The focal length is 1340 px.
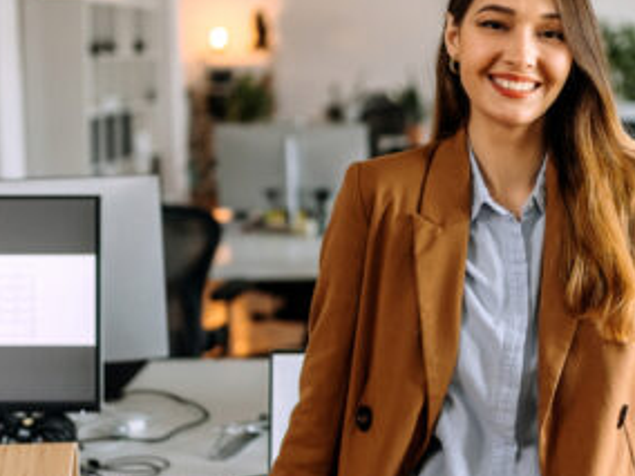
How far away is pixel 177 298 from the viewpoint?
405 cm

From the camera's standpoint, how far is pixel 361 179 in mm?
1553

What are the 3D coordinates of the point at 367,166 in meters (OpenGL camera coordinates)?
(0.06, 0.08, -1.56)

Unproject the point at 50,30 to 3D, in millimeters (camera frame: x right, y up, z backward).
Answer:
(-1753, 1379, -9191)

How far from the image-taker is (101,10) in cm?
966

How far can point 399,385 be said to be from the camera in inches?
58.7

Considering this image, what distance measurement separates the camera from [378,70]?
15086 millimetres

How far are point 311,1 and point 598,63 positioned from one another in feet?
45.4

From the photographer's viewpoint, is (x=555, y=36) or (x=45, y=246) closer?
(x=555, y=36)

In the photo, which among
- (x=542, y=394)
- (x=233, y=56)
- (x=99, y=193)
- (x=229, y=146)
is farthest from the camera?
(x=233, y=56)

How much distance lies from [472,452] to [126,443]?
3.93 feet

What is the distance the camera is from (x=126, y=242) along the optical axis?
267cm

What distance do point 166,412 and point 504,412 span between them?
1.39 metres

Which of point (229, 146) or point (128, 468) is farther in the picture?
point (229, 146)

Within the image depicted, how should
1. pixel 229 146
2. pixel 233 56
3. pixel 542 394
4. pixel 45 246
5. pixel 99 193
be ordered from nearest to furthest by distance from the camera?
1. pixel 542 394
2. pixel 45 246
3. pixel 99 193
4. pixel 229 146
5. pixel 233 56

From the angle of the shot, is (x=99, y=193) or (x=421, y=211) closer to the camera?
(x=421, y=211)

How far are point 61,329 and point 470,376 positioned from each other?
98 cm

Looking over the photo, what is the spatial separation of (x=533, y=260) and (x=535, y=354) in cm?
11

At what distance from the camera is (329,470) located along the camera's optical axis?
1.55m

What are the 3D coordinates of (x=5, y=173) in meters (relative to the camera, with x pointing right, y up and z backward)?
(-1.64, 0.34, -7.37)

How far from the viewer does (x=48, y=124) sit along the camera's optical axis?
30.4 ft

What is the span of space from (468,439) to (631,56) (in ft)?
26.2

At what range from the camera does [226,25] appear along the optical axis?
15.2 meters
